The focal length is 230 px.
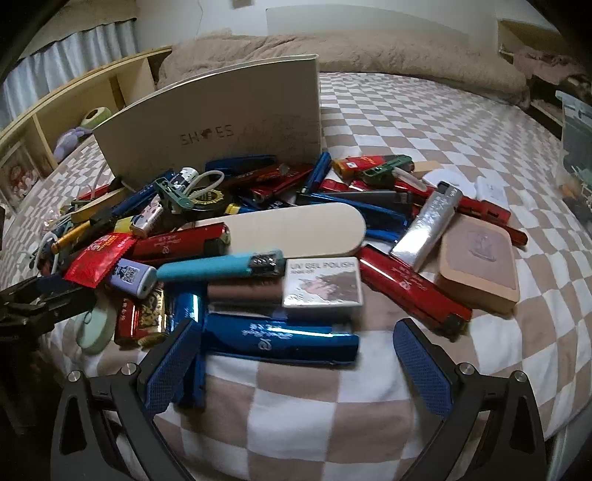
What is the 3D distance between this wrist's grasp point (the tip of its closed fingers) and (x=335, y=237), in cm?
5.1

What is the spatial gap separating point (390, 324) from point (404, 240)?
2.18 inches

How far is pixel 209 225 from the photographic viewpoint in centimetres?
13.7

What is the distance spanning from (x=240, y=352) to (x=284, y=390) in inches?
1.15

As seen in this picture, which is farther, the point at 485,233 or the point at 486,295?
the point at 485,233

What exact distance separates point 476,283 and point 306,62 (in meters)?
0.212

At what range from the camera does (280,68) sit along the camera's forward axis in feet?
0.497

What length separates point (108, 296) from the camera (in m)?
0.125

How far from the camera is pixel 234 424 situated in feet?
0.280

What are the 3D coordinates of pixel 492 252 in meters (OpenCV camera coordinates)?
(0.132, -0.001, 0.114)

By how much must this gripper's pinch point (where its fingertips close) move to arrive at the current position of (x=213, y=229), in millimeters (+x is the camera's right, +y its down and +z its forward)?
(-53, -52, 4)

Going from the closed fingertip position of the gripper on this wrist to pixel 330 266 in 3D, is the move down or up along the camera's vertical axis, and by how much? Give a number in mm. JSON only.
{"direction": "up", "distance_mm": 30}

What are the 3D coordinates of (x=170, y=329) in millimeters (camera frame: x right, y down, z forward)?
(-76, 44, 115)

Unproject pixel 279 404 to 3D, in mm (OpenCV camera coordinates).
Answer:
(-9, 71, 91)

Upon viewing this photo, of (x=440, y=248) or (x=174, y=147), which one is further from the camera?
(x=174, y=147)

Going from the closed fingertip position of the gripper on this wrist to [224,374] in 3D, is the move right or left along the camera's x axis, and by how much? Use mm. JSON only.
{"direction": "left", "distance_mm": 39}

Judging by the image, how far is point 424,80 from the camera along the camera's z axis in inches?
25.33

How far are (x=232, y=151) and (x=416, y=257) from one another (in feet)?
0.673

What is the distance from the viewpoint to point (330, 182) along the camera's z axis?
0.182 m

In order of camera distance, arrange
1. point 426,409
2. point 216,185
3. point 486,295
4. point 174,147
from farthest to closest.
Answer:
1. point 174,147
2. point 216,185
3. point 486,295
4. point 426,409

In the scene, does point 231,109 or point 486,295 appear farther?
point 231,109

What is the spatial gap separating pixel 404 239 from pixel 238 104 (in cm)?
18.9

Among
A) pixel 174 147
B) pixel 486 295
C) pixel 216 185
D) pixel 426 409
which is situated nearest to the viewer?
pixel 426 409

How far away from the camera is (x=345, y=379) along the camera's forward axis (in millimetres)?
96

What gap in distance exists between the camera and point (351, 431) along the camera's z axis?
0.079 metres

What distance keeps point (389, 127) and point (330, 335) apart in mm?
329

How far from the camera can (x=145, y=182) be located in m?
0.256
